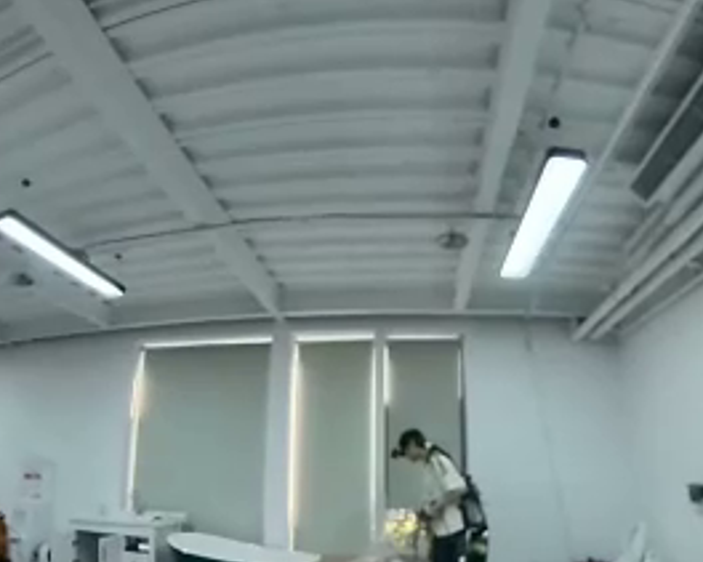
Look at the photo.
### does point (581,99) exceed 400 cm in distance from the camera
No

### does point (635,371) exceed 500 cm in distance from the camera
No

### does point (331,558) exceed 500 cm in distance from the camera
No

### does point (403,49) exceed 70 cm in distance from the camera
Yes

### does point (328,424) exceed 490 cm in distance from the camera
No

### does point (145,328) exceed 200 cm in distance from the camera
Yes

